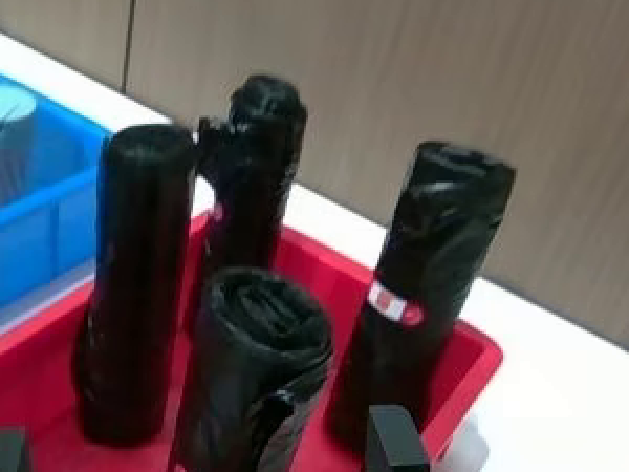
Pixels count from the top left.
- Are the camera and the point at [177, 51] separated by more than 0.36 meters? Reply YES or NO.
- YES
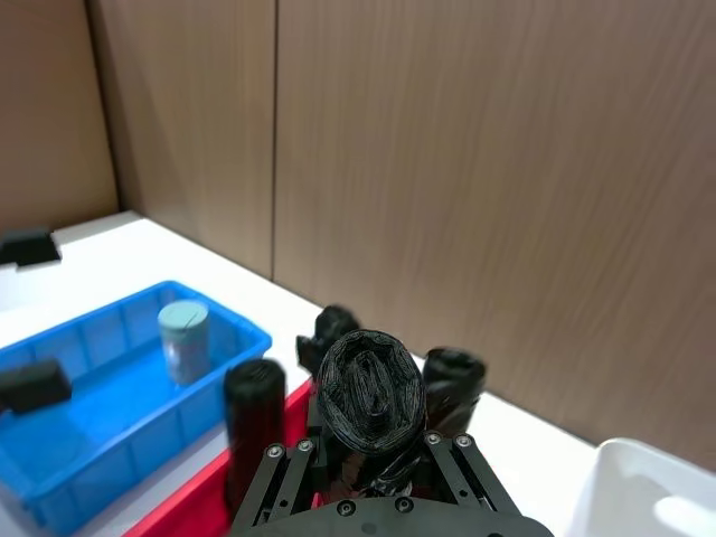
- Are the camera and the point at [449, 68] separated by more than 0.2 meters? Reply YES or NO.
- YES
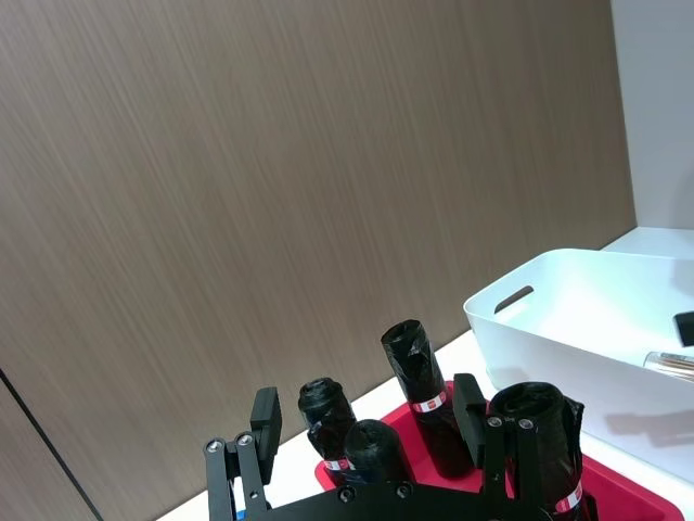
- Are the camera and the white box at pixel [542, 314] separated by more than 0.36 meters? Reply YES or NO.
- YES
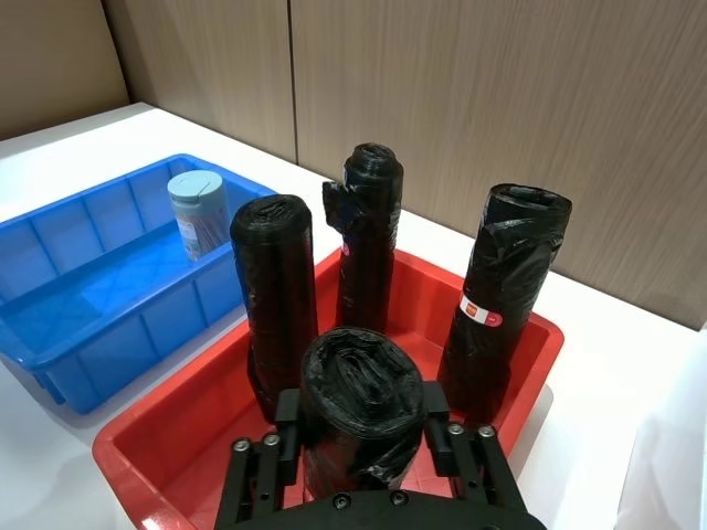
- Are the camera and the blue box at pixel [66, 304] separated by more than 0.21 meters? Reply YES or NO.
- YES
